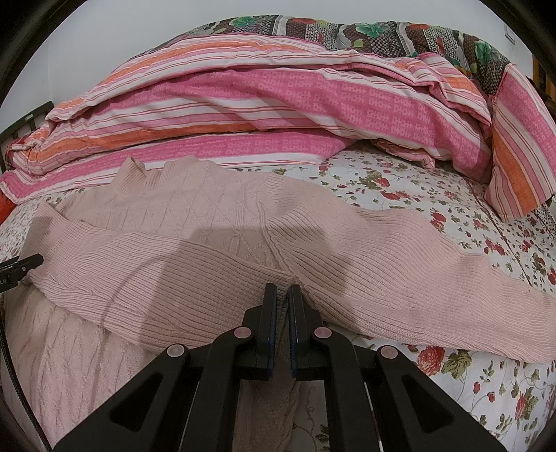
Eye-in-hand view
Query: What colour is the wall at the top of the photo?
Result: The wall is white or pale grey.
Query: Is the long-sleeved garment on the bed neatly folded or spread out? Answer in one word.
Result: Spread
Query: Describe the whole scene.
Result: A pale pink long-sleeved garment lies on a floral-patterned sheet, with one sleeve stretched out to the right and the other folded across its front. Behind it is a rumpled striped cloth in pink, orange and white, with a dark patterned fabric along its top and a plain pale wall beyond. The dark fingers of a gripper reach in from the bottom, over the garment.
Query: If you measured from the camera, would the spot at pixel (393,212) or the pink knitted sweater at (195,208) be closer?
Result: spot at pixel (393,212)
